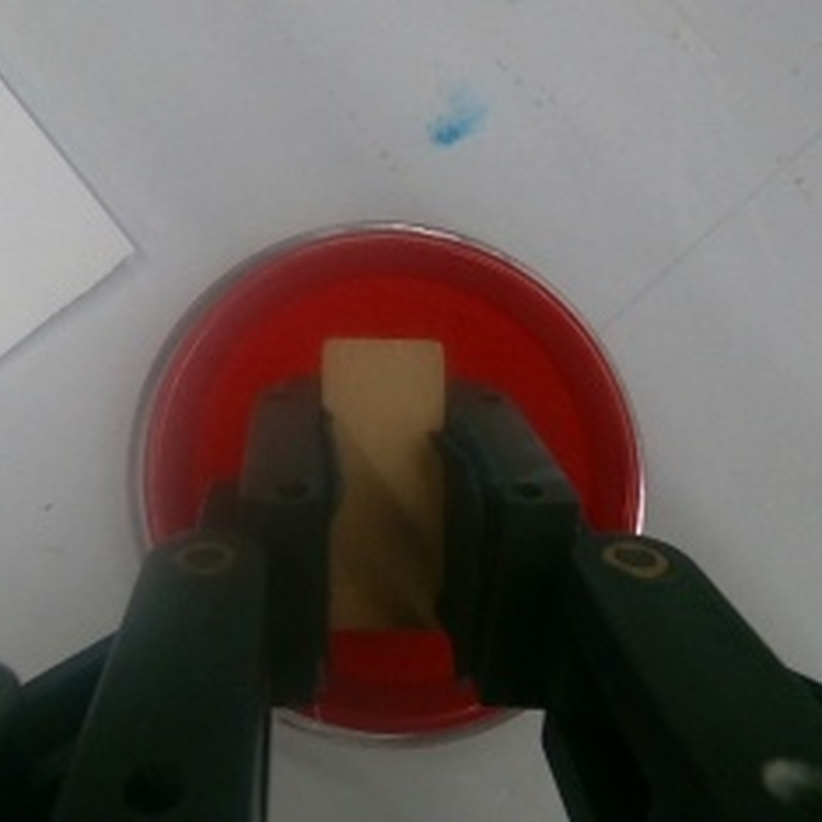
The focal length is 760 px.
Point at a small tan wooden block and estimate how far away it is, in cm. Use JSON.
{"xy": [379, 376], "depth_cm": 9.3}
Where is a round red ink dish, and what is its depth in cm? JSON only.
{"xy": [372, 281], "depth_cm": 12.1}
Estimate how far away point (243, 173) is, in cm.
13.4
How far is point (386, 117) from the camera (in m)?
0.139
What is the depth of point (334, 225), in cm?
13.4
